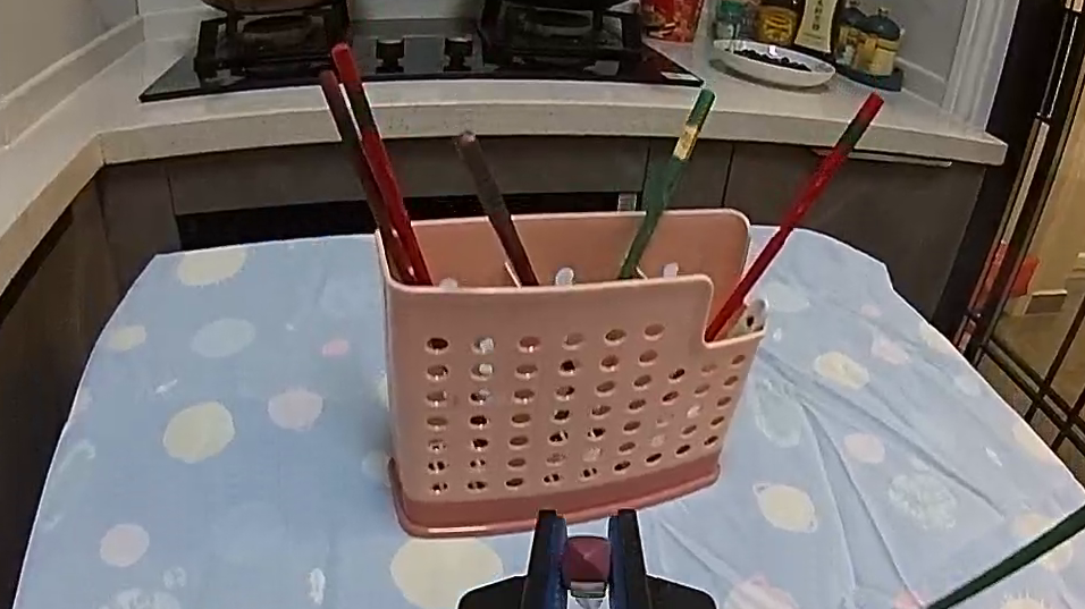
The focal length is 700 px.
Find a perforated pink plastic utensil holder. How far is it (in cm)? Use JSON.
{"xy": [581, 396], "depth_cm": 31.5}
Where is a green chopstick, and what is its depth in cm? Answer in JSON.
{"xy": [700, 110], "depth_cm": 33.3}
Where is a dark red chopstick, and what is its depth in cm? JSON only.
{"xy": [865, 115], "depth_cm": 33.4}
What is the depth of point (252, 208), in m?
0.75
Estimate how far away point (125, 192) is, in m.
0.68
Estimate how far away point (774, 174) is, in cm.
92.5
